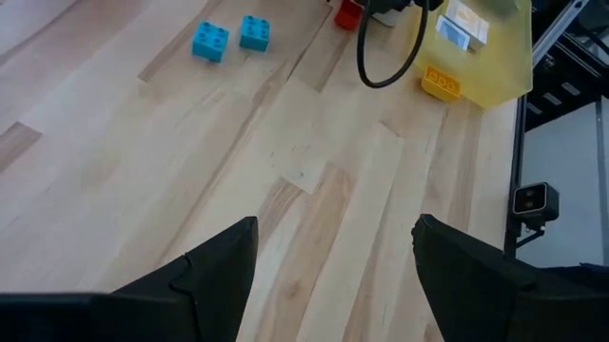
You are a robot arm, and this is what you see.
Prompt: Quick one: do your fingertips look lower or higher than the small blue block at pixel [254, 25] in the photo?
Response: lower

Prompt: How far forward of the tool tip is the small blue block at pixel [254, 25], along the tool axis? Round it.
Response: 31 centimeters

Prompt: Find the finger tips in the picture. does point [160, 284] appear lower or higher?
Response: lower

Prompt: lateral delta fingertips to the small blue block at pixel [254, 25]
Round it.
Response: left 7 centimeters

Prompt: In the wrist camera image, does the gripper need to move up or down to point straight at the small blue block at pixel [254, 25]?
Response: up

